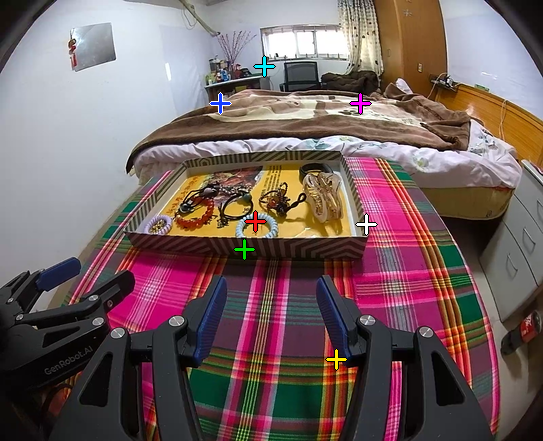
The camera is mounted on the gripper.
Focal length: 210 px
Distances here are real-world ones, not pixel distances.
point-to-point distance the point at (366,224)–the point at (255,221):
0.143 m.
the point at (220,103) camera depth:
1.041 m.
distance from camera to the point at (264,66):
2.175 m.
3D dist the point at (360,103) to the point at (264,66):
1.709 m.
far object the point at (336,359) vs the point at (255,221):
The point at (255,221).
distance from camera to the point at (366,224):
0.208 m.
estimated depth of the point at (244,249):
0.230 m.
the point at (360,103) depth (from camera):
1.240 m.
